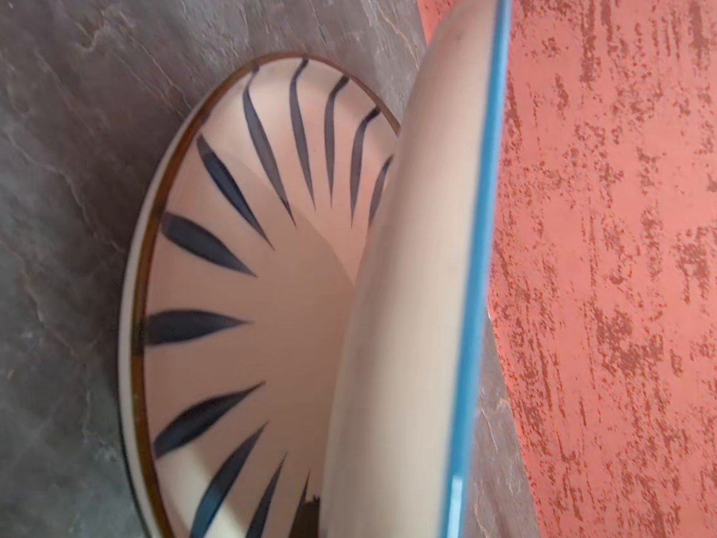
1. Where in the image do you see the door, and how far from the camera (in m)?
I can't spot any door.
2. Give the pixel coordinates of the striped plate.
[247, 295]
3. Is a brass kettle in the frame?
no
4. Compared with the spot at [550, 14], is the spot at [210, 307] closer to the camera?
yes
